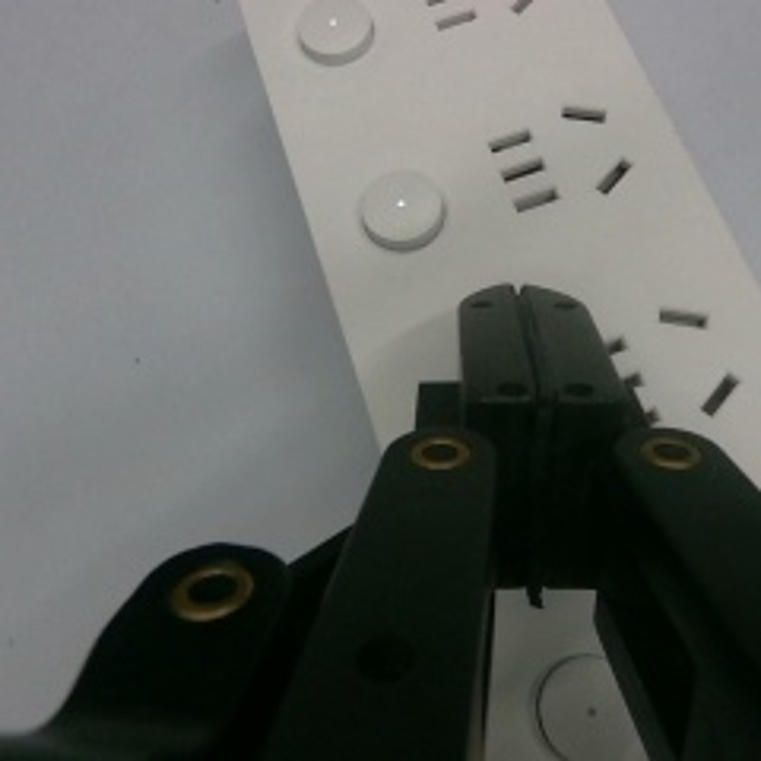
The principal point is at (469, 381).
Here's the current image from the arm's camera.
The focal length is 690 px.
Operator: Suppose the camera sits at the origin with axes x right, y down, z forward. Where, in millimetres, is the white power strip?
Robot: [16, -31, 122]
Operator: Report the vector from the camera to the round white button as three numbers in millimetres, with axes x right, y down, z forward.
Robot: [-11, -31, 121]
